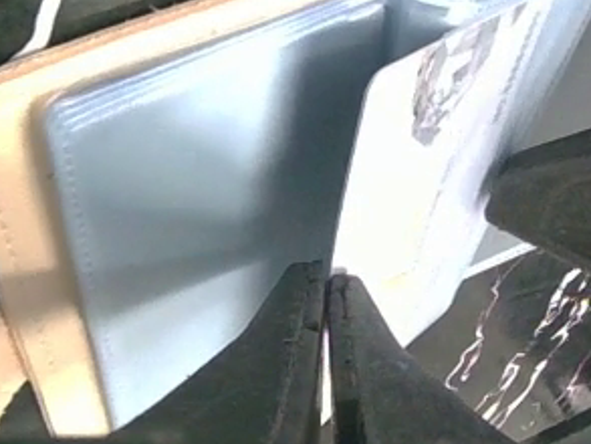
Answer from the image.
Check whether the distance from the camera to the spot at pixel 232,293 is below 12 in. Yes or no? Yes
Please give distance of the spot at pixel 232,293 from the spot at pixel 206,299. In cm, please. 0.6 cm
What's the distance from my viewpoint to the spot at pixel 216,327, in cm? 16.8 cm
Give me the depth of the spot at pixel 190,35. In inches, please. 4.8 in
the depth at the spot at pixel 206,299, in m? 0.161 m
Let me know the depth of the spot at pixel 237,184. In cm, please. 14.6 cm
